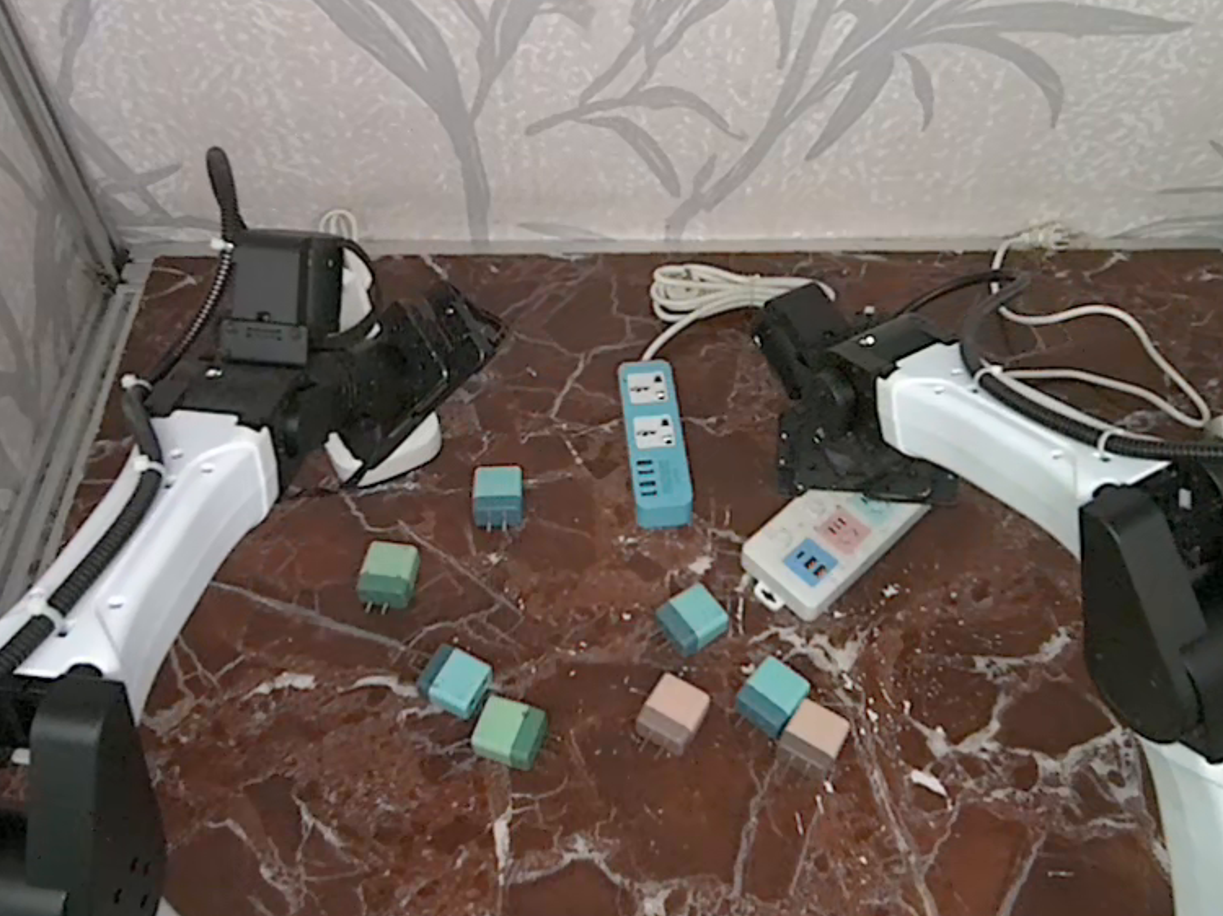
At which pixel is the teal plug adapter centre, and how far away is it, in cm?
(695, 616), 95.9 cm
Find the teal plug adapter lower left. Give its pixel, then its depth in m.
(459, 680), 0.925 m
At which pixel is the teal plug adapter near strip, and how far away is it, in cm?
(499, 496), 103.1 cm
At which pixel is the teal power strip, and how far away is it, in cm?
(651, 421), 107.3 cm
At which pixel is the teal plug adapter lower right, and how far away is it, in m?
(775, 691), 0.918 m
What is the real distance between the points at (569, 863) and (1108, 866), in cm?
38.4
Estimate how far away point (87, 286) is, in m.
1.27
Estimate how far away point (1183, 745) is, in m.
0.59
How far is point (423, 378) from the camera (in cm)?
78.6
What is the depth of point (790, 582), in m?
0.98
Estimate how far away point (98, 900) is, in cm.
45.5
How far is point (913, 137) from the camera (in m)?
1.20
